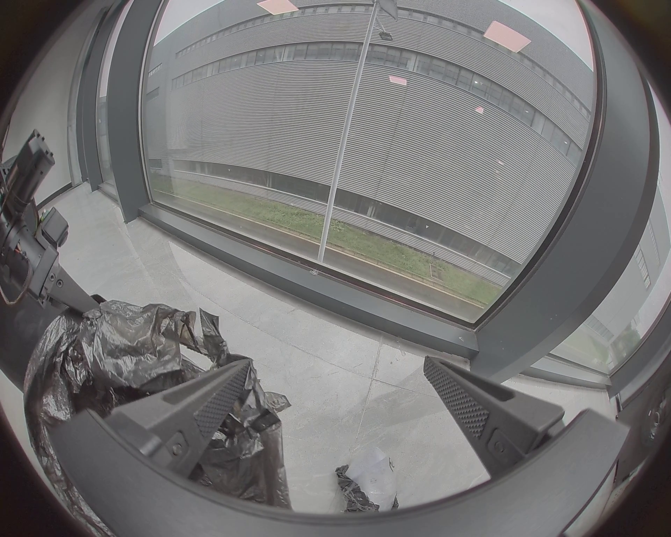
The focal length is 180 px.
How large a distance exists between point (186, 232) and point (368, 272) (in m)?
0.61

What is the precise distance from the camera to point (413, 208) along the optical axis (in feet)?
1.12

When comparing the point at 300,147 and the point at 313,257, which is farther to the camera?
the point at 313,257

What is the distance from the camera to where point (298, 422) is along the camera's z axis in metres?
0.25

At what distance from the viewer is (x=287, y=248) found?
0.51 meters

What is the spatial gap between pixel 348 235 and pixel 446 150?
0.27 m

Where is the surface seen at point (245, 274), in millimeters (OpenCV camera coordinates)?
(-253, 16, 484)

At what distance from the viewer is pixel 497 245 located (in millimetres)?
310

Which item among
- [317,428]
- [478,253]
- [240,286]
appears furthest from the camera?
[240,286]

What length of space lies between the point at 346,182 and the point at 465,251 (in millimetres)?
299

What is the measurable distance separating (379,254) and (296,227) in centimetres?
22.2

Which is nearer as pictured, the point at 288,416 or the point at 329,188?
the point at 288,416

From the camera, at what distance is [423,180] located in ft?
1.01

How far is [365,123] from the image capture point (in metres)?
0.28

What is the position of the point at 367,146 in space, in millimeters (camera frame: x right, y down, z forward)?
(63, -235, 305)

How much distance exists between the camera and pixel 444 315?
442 mm

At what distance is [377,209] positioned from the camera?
370 mm

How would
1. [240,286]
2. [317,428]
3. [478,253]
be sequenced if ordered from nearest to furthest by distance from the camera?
[317,428]
[478,253]
[240,286]

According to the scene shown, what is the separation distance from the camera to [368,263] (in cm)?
44.9

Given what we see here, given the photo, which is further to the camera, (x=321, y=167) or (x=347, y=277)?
(x=347, y=277)

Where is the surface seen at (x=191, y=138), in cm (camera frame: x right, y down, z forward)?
(-45.2, -41.1, 39.8)

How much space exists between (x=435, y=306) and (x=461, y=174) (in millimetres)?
331

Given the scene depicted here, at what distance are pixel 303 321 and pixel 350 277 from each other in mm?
166
